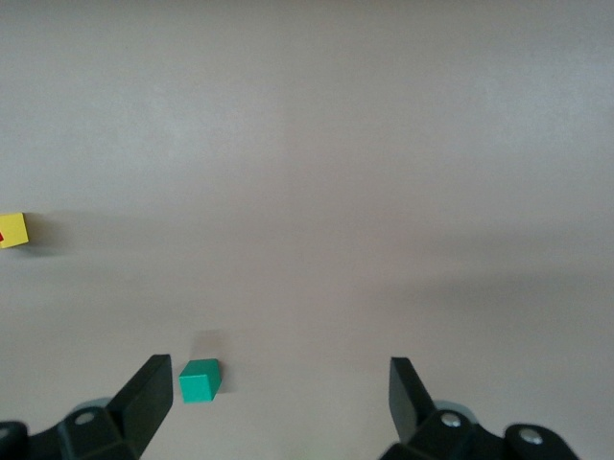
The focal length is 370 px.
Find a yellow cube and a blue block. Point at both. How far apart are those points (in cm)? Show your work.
Yellow cube: at (13, 234), depth: about 57.9 cm
Blue block: at (199, 379), depth: about 58.1 cm
Offset across the image: about 37.0 cm
Depth offset = 58.1 - 57.9 = 0.2 cm
Distance = sqrt(offset across the image^2 + depth offset^2) = sqrt(37.0^2 + 0.2^2) = 37.0 cm
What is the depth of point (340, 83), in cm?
53.7
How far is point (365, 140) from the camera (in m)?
0.550
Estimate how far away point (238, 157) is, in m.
0.564
